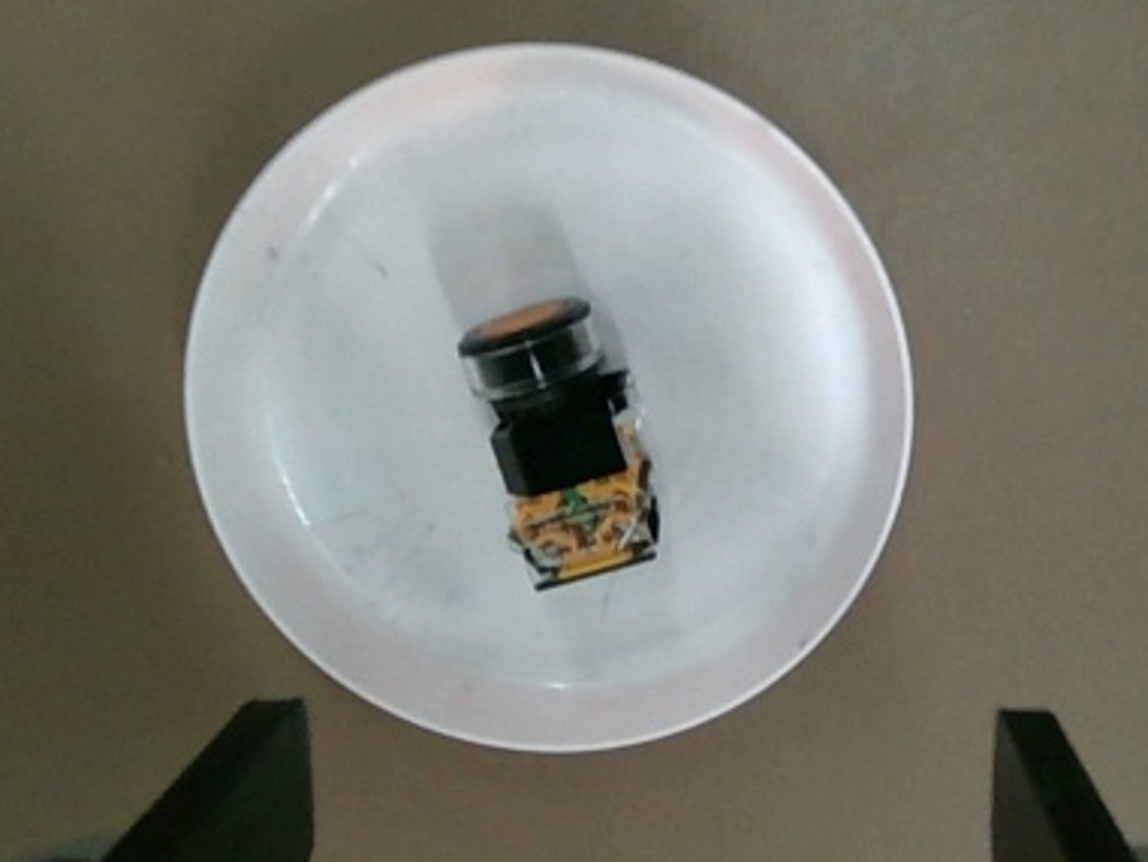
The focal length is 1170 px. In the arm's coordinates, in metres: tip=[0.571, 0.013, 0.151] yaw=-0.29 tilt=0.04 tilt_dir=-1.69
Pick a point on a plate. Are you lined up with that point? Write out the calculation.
Plate: at (486, 179)
Where the gripper would land: (689, 445)
Error right in the image ≈ -0.051 m
Error up in the image ≈ 0.072 m
Image right, in the arm's axes = (cos(yaw), sin(yaw)) = (cos(-0.29), sin(-0.29)) = (0.958, -0.286)
Image up, in the arm's axes = (-sin(yaw), cos(yaw)) = (0.286, 0.958)
Move = error right × image right + error up × image up = -0.051 × (0.958, -0.286) + 0.072 × (0.286, 0.958) = (-0.028, 0.084) m
Goal = tip + move = (0.571, 0.013) + (-0.028, 0.084) = (0.543, 0.097) m
Length of the move = √((-0.028)² + 0.084²) = 0.089 m
Lined up (within 0.02 m)? 0.089 ≥ 0.02, so no
